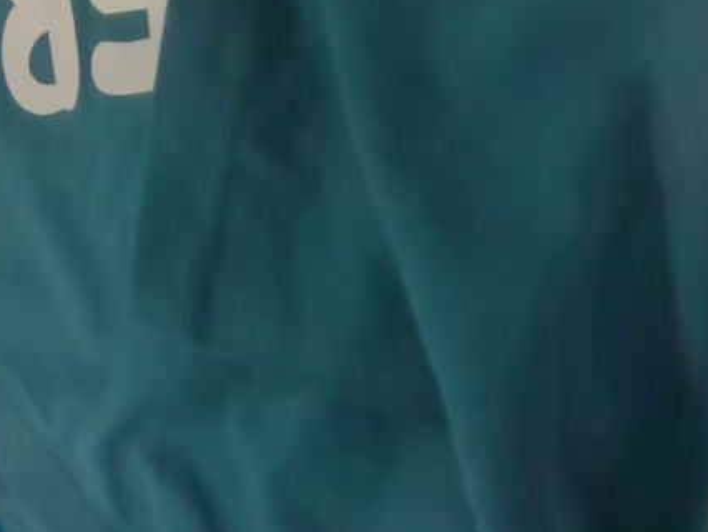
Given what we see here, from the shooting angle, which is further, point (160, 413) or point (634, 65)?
point (160, 413)

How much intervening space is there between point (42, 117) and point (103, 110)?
0.02 m

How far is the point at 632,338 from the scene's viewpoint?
182mm

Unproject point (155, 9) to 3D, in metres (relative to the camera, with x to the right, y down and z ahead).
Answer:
(-0.047, -0.061, 0.239)

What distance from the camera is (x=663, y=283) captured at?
17.9 cm

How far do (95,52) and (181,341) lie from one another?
7.7 cm

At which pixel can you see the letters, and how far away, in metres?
[34, 5], 0.262 metres

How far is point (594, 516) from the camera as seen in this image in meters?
0.19

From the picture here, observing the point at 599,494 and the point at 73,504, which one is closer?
the point at 599,494

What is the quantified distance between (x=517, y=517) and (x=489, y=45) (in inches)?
3.48

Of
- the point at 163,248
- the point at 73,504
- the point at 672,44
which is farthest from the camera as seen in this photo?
the point at 73,504

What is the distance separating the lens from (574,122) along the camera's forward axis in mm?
181

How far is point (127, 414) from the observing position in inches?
10.18

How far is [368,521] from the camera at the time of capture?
8.70 inches

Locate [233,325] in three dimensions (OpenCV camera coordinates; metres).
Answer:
(-0.027, 0.013, 0.227)

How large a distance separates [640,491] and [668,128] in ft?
0.22

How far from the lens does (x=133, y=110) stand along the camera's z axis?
9.75 inches

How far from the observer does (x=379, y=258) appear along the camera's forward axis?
8.23 inches
